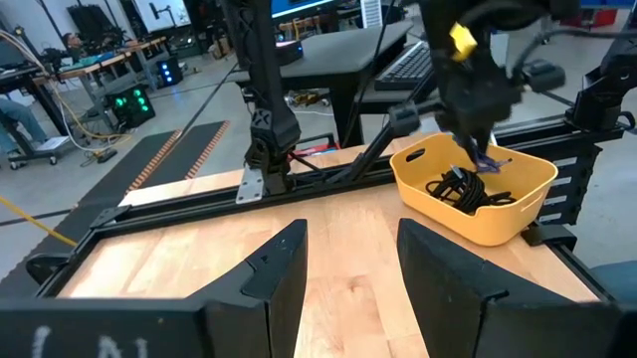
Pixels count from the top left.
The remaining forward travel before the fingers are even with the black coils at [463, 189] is 35 cm.
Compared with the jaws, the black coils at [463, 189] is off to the right.
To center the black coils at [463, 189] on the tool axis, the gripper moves 20 cm to the right and 12 cm down.
